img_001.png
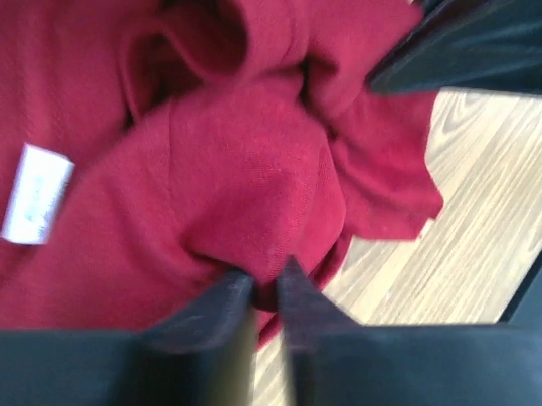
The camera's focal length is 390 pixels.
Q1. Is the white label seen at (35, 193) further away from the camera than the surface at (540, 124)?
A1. no

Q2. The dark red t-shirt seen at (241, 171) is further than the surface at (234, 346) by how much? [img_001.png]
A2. 5.0 cm

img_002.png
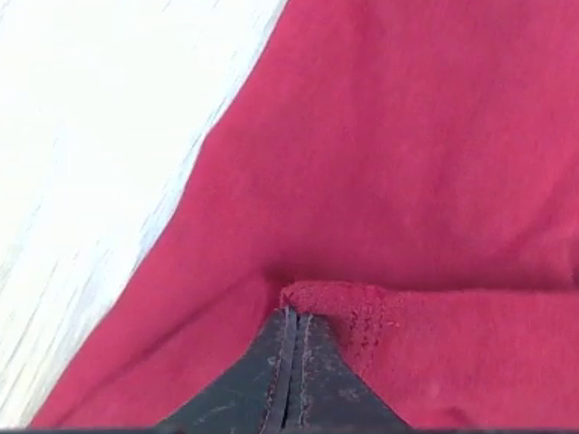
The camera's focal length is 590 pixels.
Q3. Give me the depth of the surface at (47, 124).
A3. 20.1 cm

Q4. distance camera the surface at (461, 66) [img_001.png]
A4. 14.1 cm

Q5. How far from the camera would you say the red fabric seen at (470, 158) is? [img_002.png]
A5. 18.4 cm

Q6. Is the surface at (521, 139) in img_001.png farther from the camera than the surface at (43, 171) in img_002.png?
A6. yes

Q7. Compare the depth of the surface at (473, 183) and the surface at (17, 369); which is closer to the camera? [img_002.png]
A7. the surface at (473, 183)

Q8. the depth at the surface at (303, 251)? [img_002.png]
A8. 19.2 cm

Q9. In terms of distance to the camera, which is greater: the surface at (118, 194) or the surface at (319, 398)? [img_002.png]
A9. the surface at (118, 194)

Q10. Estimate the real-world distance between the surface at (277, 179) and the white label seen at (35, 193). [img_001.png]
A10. 7.4 cm

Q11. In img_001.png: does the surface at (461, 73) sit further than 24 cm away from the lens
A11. no

